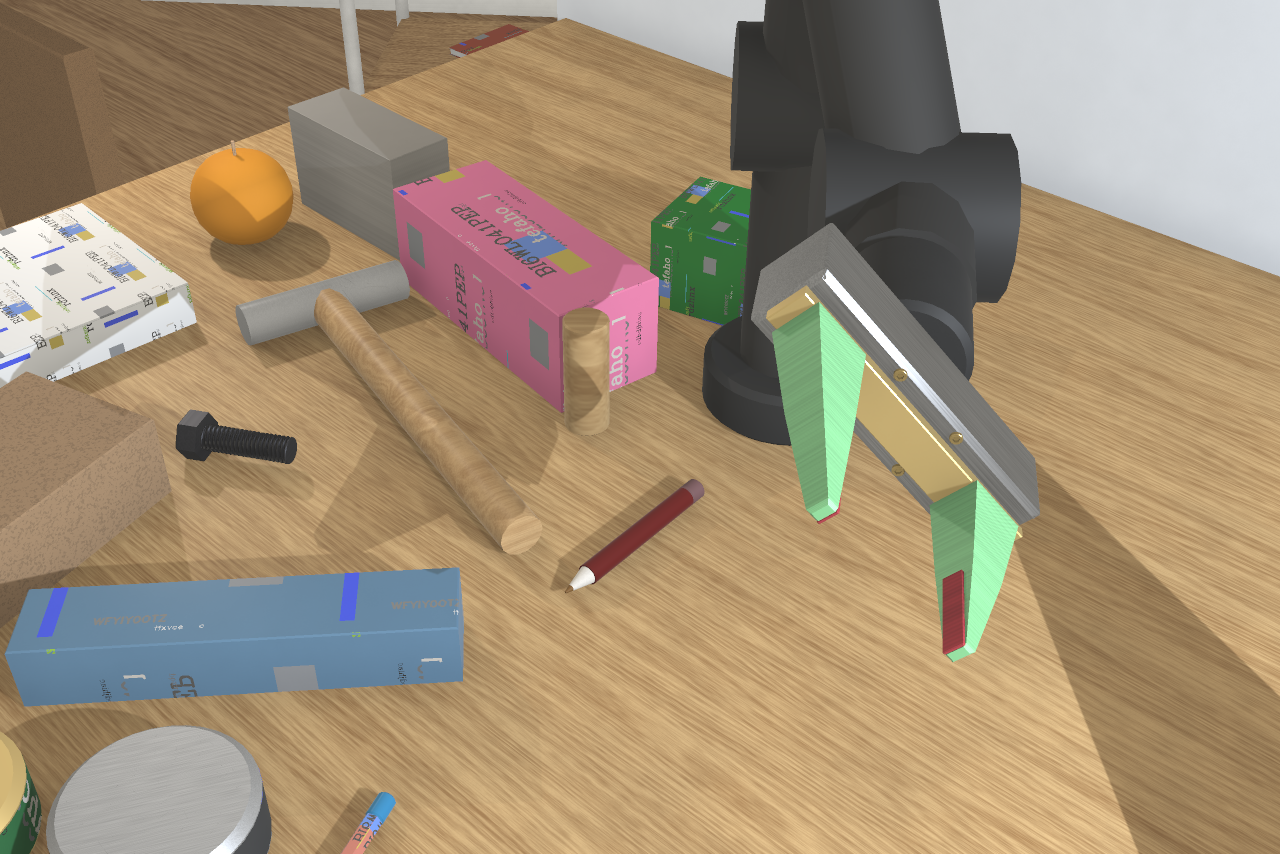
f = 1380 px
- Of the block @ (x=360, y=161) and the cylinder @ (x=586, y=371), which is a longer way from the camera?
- The block
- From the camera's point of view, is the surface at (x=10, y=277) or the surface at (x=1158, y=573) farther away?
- The surface at (x=10, y=277)
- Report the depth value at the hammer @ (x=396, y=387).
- ~31.9 inches
